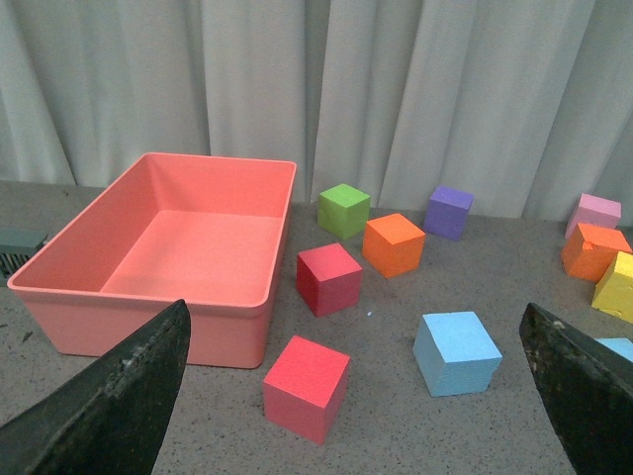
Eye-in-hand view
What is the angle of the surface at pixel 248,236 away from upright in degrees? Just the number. 89
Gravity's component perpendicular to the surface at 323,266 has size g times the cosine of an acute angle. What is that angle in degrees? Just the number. 0
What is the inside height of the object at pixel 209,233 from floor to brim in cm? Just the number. 10
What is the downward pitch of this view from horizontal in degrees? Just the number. 32
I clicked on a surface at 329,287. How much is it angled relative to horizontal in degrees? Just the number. 87
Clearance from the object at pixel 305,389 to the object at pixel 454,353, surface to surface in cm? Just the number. 9
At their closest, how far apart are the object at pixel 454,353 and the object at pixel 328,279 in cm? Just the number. 9
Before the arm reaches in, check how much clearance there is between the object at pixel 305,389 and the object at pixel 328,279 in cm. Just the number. 9
